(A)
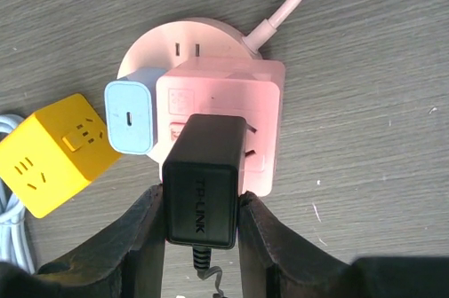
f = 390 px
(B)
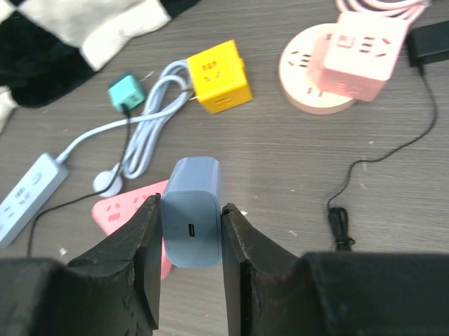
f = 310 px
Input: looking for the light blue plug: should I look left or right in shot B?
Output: left
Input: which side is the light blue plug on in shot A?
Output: left
